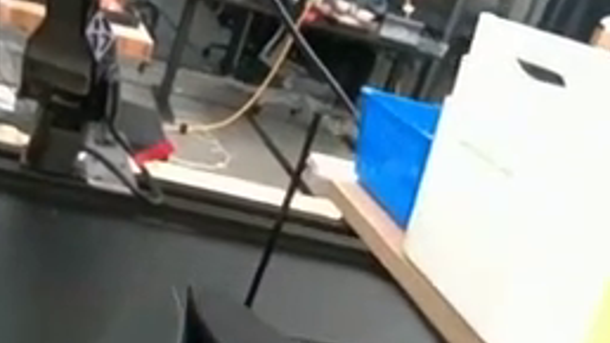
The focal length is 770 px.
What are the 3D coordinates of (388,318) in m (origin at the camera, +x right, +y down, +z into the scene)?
(0.071, 0.132, 0.722)

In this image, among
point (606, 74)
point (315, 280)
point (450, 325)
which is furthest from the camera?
point (315, 280)

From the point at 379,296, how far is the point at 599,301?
449 mm

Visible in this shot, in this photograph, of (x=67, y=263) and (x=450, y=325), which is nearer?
(x=450, y=325)

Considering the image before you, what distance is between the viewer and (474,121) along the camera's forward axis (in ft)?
1.25

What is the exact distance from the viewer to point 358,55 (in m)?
4.85

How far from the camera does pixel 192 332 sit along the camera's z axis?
90 millimetres

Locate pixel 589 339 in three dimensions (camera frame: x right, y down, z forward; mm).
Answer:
(107, 65, 327)

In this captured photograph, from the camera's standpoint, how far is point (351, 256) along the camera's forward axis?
82.8 centimetres

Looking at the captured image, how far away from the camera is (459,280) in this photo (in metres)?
0.37

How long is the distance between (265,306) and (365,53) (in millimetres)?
4275

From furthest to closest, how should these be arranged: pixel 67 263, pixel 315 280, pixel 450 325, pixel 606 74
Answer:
pixel 315 280 > pixel 67 263 > pixel 450 325 > pixel 606 74

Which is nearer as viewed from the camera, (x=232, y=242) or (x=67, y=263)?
(x=67, y=263)

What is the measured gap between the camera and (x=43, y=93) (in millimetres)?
681

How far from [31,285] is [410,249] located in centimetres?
29.4

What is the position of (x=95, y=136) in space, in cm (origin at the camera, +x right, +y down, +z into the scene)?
(-20.7, -3.6, 74.5)

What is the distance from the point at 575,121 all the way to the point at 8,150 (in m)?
0.58

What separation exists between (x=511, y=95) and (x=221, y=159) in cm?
332.9

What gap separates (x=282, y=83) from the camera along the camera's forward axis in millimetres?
4873

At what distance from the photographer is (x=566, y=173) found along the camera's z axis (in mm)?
316

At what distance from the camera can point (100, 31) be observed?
661mm

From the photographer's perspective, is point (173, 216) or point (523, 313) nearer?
point (523, 313)

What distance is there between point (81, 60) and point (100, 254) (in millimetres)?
170
